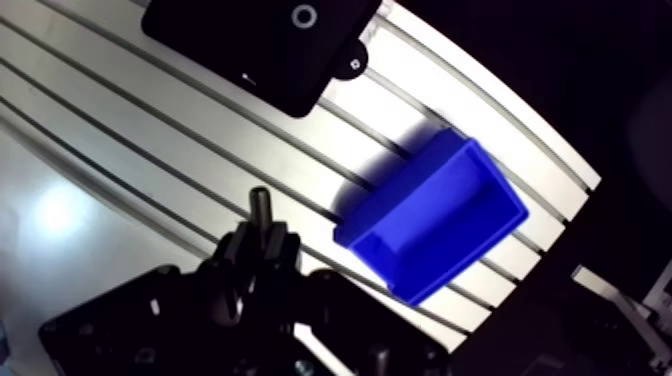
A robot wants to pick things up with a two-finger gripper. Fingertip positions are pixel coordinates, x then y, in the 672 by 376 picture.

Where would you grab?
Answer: [[471, 185], [517, 167]]

